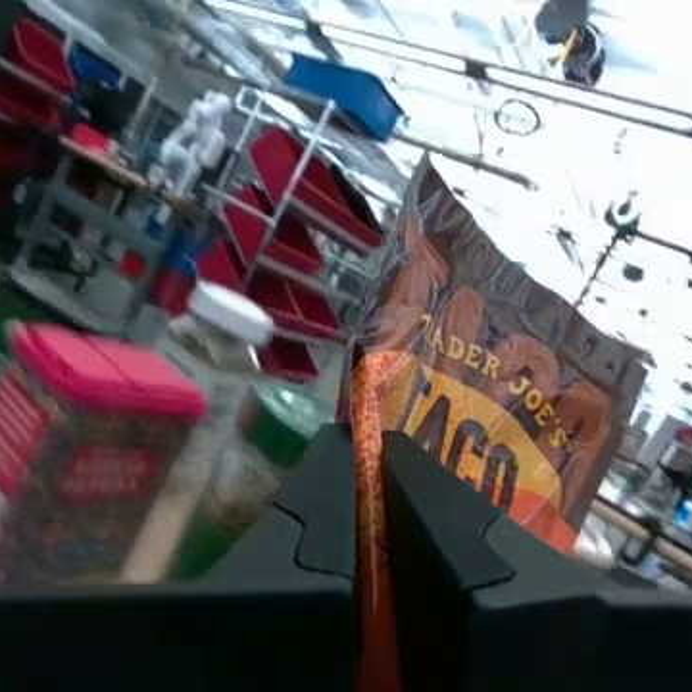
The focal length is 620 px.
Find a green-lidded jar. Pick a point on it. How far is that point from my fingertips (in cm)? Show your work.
Where the fingertips would meet: at (367, 455), depth ~ 10.9 cm
Green-lidded jar: at (285, 414), depth ~ 16.7 cm
Ahead = object depth - fingertip depth = 16.7 - 10.9 = 5.8 cm
Right of the fingertips ~ -1.6 cm
Down from the fingertips ~ -0.1 cm
Straight-line distance = sqrt(ahead**2 + right**2 + down**2) = sqrt(5.8**2 + (-1.6)**2 + (-0.1)**2) = 6.0 cm
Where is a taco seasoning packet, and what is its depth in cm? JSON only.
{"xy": [489, 373], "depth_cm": 13.2}
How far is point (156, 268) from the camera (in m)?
3.495
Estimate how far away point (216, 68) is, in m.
5.438
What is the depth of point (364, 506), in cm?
8.5
